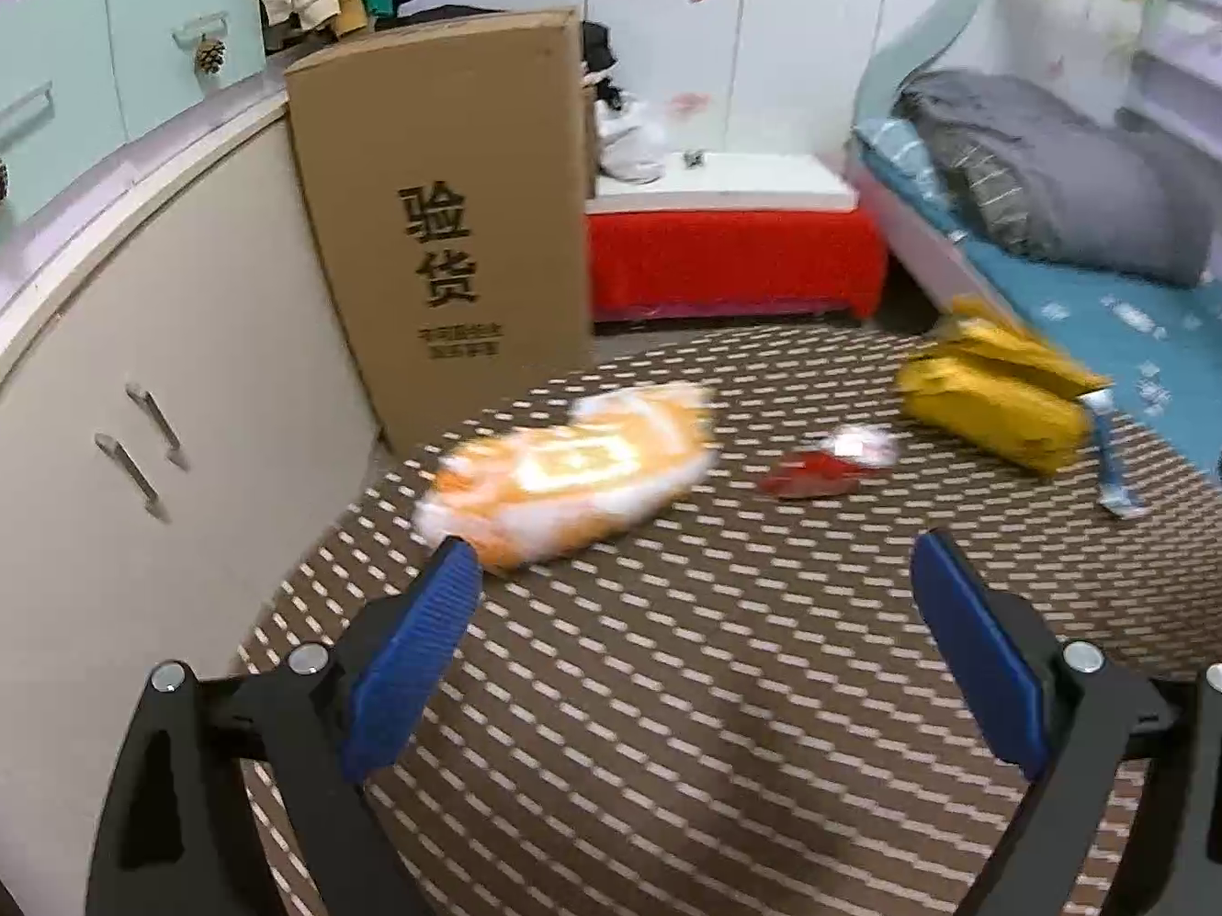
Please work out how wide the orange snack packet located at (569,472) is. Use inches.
About 1.7 in.
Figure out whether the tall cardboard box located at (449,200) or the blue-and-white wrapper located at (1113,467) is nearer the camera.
That would be the blue-and-white wrapper.
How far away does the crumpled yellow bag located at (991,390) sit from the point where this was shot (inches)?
I'd estimate 9.3 in.
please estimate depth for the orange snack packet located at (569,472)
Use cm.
18.8 cm, roughly.
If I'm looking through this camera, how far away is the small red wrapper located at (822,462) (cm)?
It's about 21.9 cm away.
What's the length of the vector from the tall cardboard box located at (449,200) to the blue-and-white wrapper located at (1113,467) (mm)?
Approximately 859 mm.
